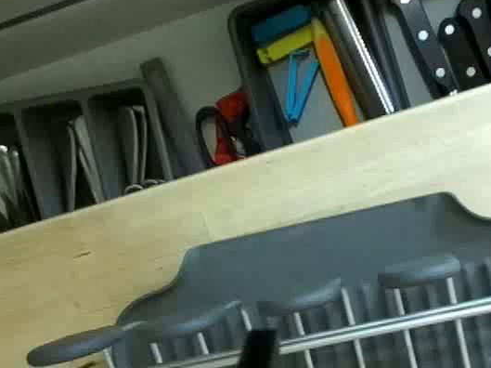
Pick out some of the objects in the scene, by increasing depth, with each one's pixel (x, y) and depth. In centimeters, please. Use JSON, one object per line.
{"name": "black handled knife", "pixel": [466, 66], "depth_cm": 53.6}
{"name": "blue peeler", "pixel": [297, 97], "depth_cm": 56.8}

